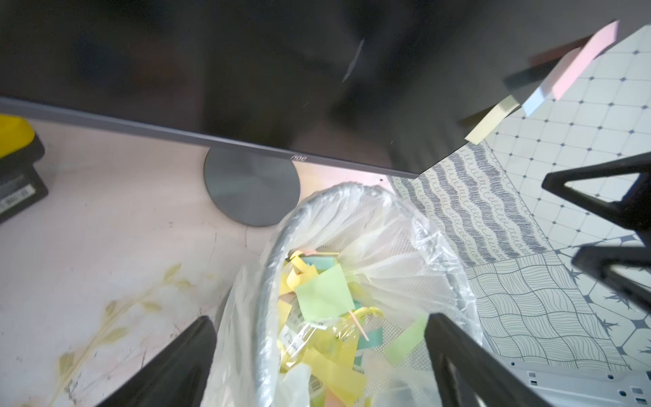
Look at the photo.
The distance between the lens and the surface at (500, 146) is 56.9 cm.
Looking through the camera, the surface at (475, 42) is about 22.5 cm away.
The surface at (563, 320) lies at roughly 55.9 cm from the camera.
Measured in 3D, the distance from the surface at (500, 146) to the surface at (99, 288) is 81.6 cm.
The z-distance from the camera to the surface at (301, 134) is 27.6 cm.
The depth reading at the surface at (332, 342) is 27.4 cm.
